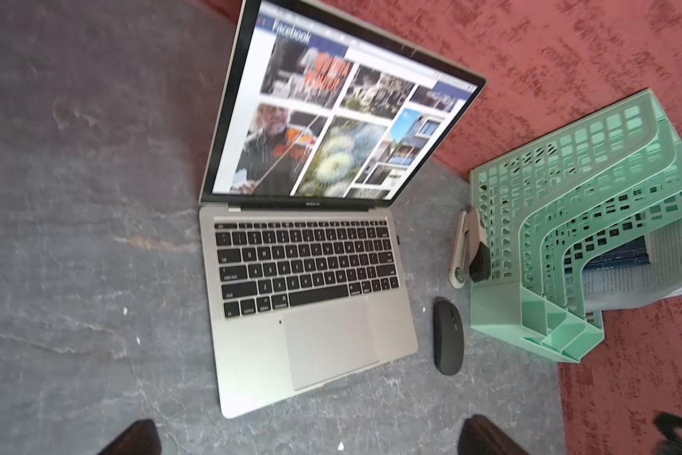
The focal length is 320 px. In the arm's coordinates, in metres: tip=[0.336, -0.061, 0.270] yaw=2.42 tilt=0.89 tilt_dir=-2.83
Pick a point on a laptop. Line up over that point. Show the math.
Laptop: at (342, 106)
Spot straight below the gripper: (167, 371)
Error right in the image ≈ 0.120 m
Error up in the image ≈ 0.241 m
Image right, in the arm's axes = (cos(yaw), sin(yaw)) = (cos(2.42), sin(2.42)) = (-0.751, 0.661)
Image up, in the arm's axes = (-sin(yaw), cos(yaw)) = (-0.661, -0.751)
Move = error right * image right + error up * image up = 0.120 * (-0.751, 0.661) + 0.241 * (-0.661, -0.751) = (-0.249, -0.102) m
Goal = tip + move = (0.336, -0.061) + (-0.249, -0.102) = (0.087, -0.163) m
Length of the move = sqrt((-0.249)^2 + (-0.102)^2) = 0.269 m
Lined up before moving (within 0.02 m)? 0.269 >= 0.02, so no
